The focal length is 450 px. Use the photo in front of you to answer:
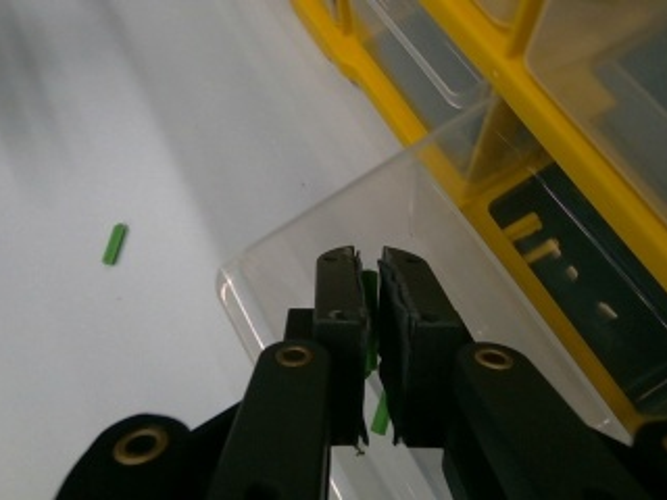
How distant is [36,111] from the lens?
0.314 meters

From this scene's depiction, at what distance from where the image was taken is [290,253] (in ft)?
0.821

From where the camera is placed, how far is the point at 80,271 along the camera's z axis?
0.879 feet

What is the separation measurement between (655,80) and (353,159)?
17.8cm

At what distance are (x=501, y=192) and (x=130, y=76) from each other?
25.9cm

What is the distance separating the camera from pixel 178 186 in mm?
278

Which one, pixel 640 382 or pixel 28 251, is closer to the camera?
pixel 640 382

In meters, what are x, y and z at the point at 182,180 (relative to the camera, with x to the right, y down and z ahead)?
(-0.094, -0.043, 0.279)

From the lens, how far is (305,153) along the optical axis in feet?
0.895

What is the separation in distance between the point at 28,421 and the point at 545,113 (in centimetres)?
28.8

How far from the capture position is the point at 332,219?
250 mm

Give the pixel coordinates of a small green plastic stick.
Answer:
(372,338)

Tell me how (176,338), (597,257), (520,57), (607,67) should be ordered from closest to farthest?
(607,67) < (520,57) < (597,257) < (176,338)

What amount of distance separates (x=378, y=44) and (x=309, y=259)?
0.120 meters

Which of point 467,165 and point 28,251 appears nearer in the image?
point 467,165

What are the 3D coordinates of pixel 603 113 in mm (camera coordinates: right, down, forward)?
(69, -35, 117)

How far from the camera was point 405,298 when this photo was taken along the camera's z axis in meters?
0.083

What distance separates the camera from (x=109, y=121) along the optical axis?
0.303 meters
